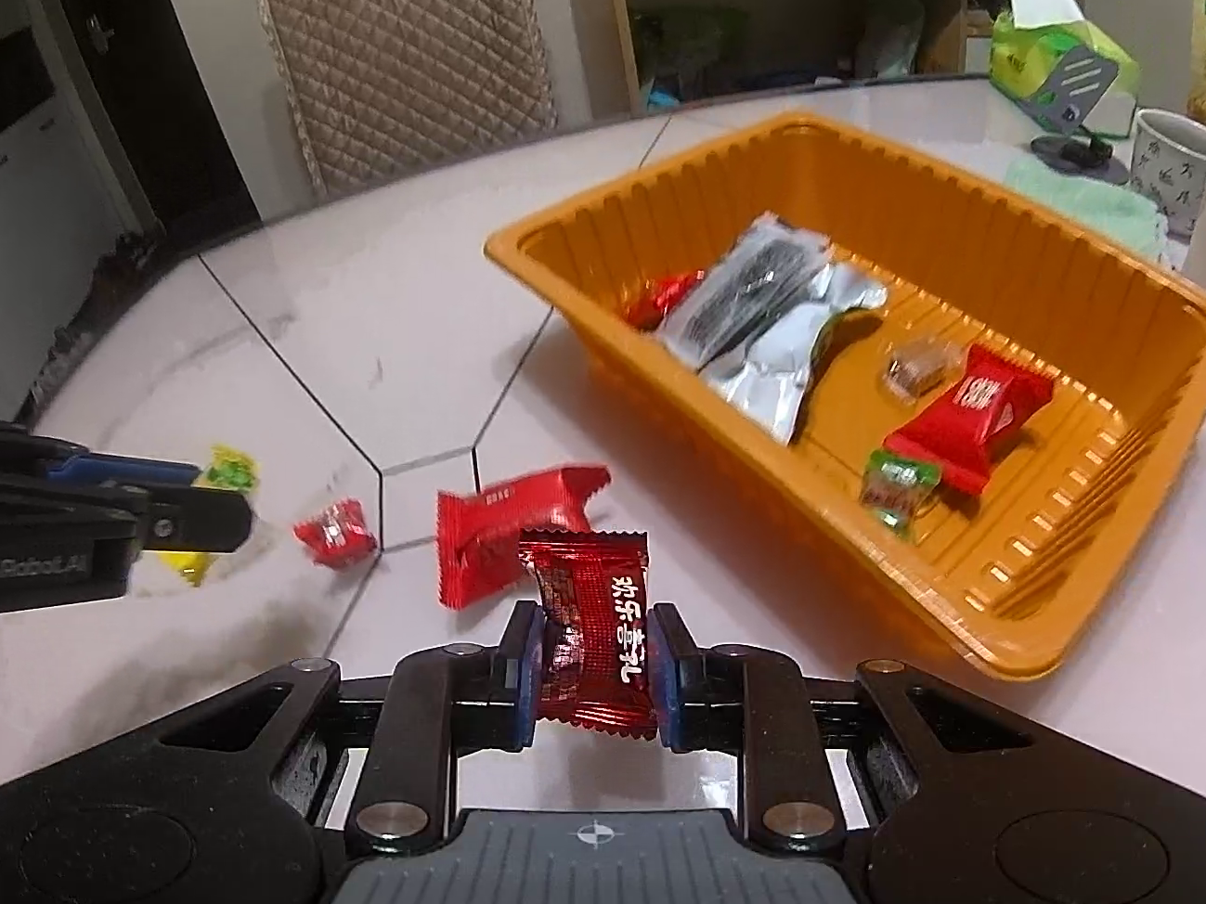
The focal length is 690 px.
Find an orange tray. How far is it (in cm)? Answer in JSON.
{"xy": [1005, 572], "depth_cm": 21.7}
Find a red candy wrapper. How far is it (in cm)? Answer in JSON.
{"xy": [959, 433], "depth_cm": 23.5}
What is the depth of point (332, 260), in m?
0.462
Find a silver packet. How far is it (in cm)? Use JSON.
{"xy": [763, 375], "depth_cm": 28.4}
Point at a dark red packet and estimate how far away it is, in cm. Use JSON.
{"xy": [593, 592], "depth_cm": 14.2}
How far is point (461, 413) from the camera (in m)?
0.326
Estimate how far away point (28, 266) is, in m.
1.805
